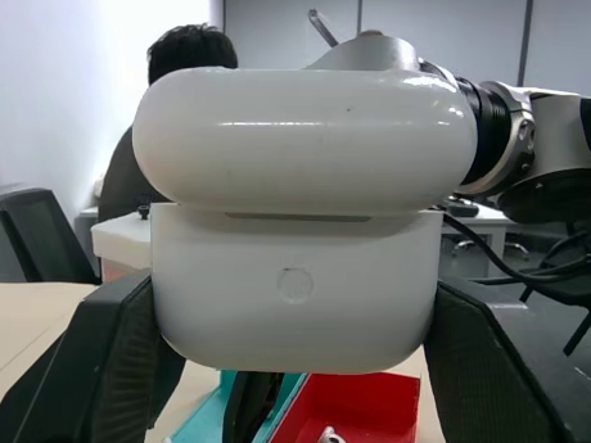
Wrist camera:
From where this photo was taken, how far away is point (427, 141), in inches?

about 3.1 in

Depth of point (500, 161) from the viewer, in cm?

about 33.0 cm

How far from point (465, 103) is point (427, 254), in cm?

about 2.5 cm

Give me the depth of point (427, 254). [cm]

about 8.9 cm

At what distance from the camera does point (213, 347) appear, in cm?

about 8.7 cm

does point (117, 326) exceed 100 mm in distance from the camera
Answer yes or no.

no

